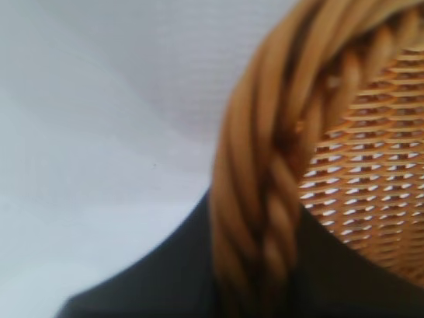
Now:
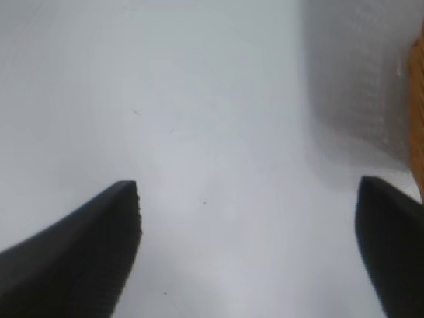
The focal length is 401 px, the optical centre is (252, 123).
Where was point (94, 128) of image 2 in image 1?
out of view
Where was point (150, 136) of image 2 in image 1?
out of view
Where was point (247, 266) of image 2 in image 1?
out of view
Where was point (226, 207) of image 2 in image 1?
out of view
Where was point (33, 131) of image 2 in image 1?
out of view
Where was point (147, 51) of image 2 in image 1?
out of view
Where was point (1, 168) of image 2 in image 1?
out of view
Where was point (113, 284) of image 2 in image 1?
on the gripper
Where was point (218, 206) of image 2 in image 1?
out of view
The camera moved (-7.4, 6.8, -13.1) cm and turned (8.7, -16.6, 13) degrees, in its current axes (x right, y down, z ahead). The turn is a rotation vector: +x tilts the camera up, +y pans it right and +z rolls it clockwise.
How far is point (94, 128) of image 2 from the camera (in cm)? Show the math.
In image 1: out of view, so can't triangulate
Estimated depth ≈ 33.1 cm
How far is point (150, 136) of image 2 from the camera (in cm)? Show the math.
In image 1: out of view, so can't triangulate
Estimated depth ≈ 33.6 cm
